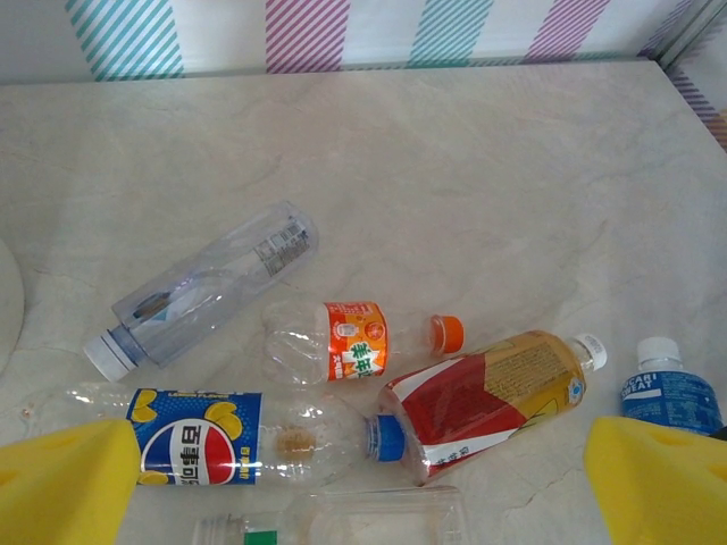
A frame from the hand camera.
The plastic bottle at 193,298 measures 5.6cm across.
